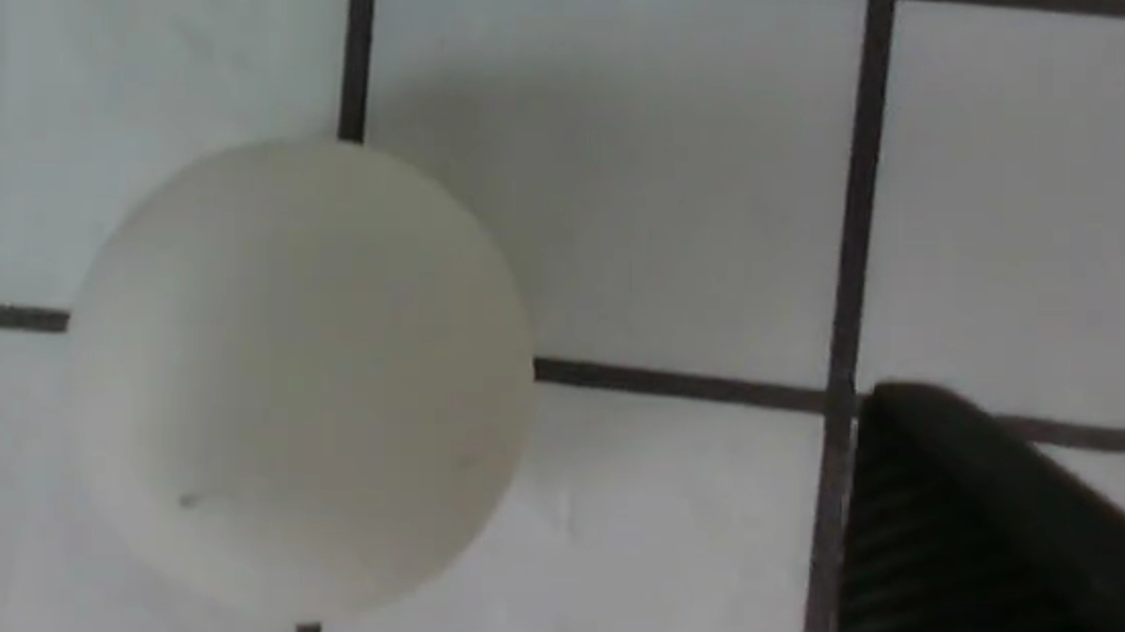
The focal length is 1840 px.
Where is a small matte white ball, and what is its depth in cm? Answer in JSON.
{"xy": [304, 345], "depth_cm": 16.9}
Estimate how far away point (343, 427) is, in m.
0.169
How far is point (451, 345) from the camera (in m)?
0.168
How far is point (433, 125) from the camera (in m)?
0.169
